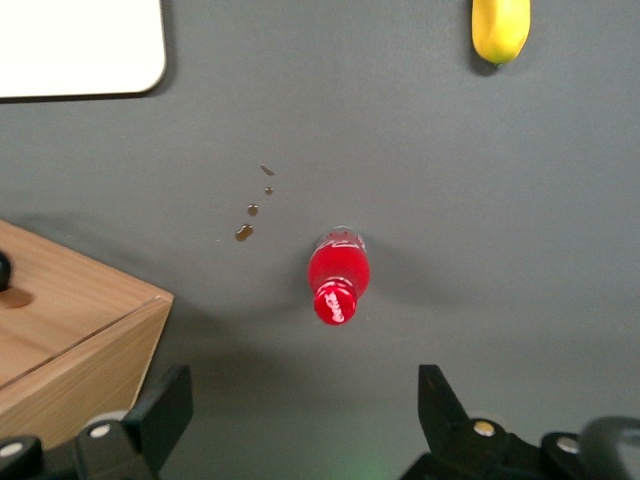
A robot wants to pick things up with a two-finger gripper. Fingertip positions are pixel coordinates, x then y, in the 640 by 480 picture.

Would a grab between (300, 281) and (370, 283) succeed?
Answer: Yes

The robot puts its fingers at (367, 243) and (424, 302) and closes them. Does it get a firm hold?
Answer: No

